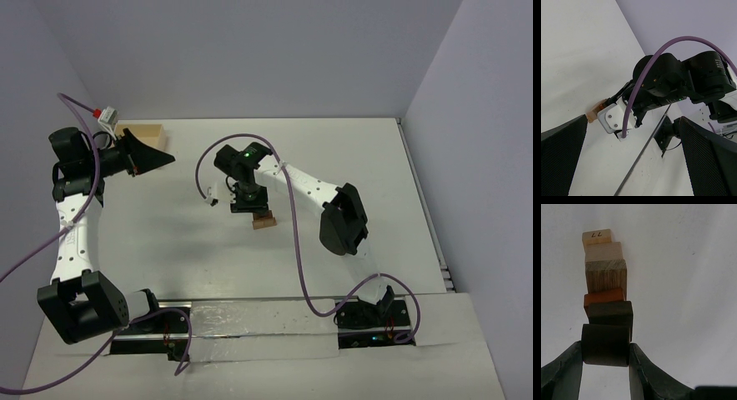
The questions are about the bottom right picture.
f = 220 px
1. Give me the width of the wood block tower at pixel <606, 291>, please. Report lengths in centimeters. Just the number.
3.1
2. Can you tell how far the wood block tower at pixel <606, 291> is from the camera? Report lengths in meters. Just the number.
0.165
